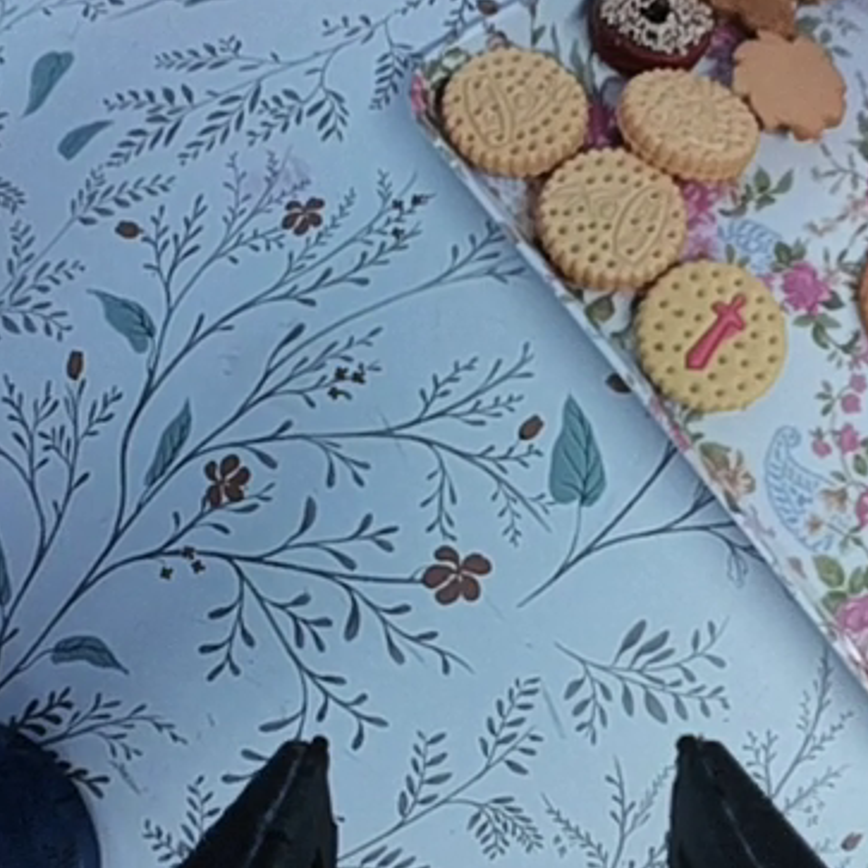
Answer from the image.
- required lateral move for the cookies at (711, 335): Right
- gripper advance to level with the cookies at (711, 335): 0.162m
